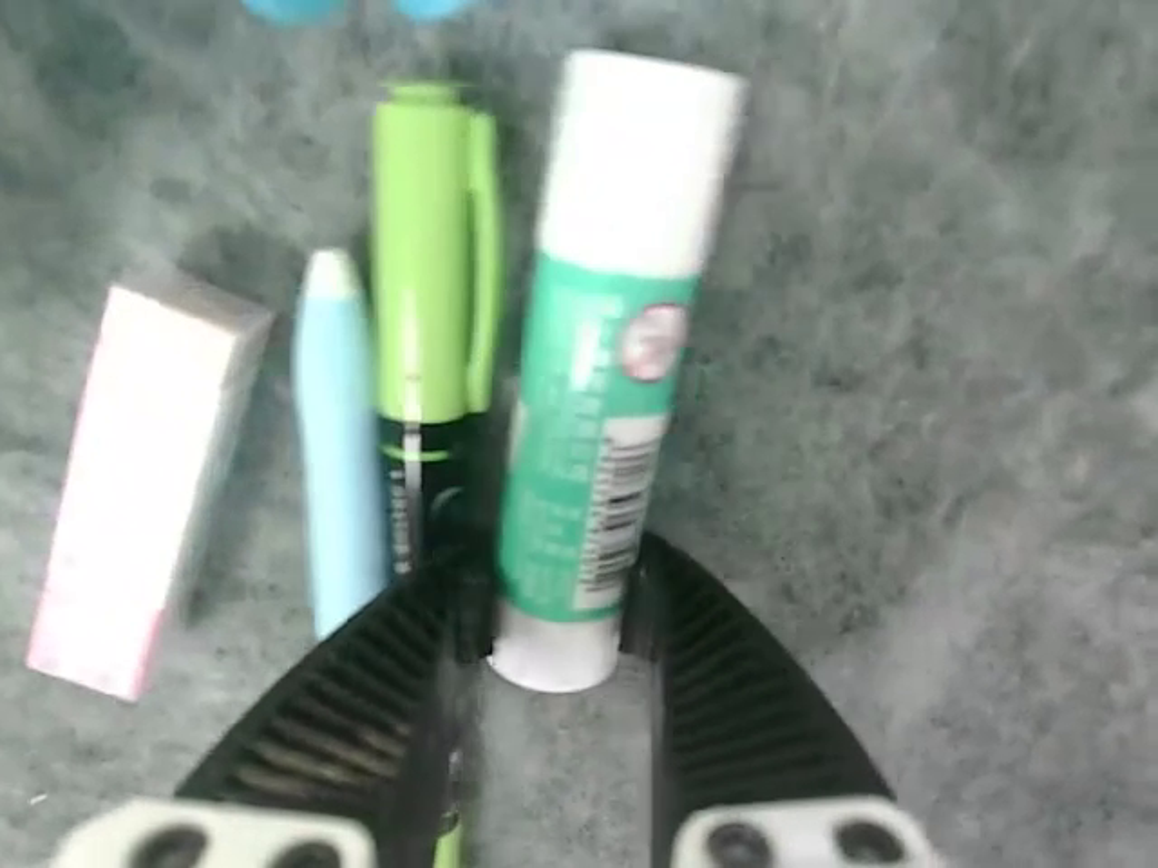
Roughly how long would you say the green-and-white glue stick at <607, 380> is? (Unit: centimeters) 8.5
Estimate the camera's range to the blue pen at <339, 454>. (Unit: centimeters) 11.1
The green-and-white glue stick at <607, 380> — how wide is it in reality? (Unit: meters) 0.021
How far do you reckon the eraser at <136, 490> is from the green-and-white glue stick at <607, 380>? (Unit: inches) 2.5
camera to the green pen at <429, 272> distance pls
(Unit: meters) 0.102
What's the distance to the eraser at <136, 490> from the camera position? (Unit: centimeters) 10.8
